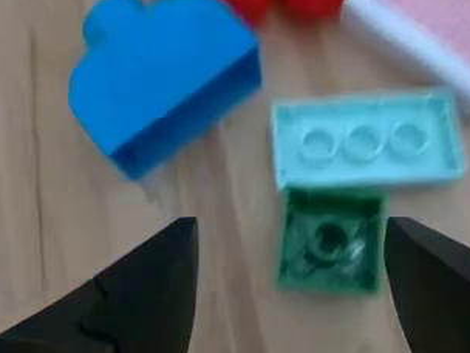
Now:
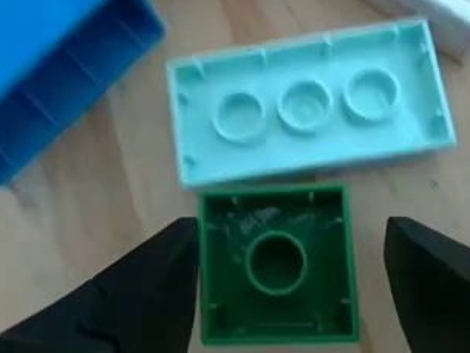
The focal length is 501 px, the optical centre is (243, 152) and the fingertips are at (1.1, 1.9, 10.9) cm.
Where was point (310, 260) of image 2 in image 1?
[352, 241]
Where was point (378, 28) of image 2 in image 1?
[415, 95]
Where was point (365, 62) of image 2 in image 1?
[406, 117]
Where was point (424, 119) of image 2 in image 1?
[443, 159]
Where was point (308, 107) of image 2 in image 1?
[365, 143]
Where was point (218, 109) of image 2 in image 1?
[303, 139]
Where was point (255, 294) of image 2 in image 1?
[312, 258]
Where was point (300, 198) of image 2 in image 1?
[351, 202]
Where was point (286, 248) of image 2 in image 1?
[337, 232]
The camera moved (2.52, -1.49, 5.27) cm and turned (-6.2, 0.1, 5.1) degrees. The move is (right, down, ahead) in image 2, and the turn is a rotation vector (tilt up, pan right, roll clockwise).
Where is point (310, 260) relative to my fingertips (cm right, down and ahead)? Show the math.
Match in image 1: (352, 241)
Lens distortion: small
With the camera's turn undone = (352, 241) rotated by (6.2, -0.1, -5.1) degrees = (355, 176)
Disparity in y = 176 - 260 = -84 px
Pixels from centre = 176 - 152 = 24 px
Depth = (focal length * move down - pixels from centre * move ahead) / disparity = (501 * (-1.49) - 24 * 5.27) / (-84) = (-746.49 - 126.48) / (-84) = -872.97 / (-84) = 10.4 cm
Right of the camera = (x - centre x) * depth / focal length = (310 - 243) * 10.4 / 501 = 1.4 cm
Down from the camera = (y - centre y) * depth / focal length = (260 - 152) * 10.4 / 501 = 2.2 cm
From the fingertips = (right, down, depth) - fingertips = (1.4, 2.2, 10.4) - (1.1, 1.9, 10.9) = (0.3, 0.3, -0.5) cm
Between the fingers? yes
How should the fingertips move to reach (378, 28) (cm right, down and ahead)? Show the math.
Match in image 1: (415, 95)
Lens distortion: small
With the camera's turn undone = (415, 95) rotated by (6.2, -0.1, -5.1) degrees = (409, 24)
Disparity in x = 409 - 378 = 31 px
Pixels from centre = 409 - 243 = 166 px
Depth = (focal length * move right - pixels from centre * move ahead) / disparity = (501 * 2.52 - 166 * 5.27) / 31 = (1262.52 - 874.82) / 31 = 387.7 / 31 = 12.5 cm
Right of the camera = (x - centre x) * depth / focal length = (378 - 243) * 12.5 / 501 = 3.4 cm
Down from the camera = (y - centre y) * depth / focal length = (28 - 152) * 12.5 / 501 = -3.1 cm
From the fingertips = (right, down, depth) - fingertips = (3.4, -3.1, 12.5) - (1.1, 1.9, 10.9) = (2.3, -5.0, 1.6) cm
Between the fingers? no
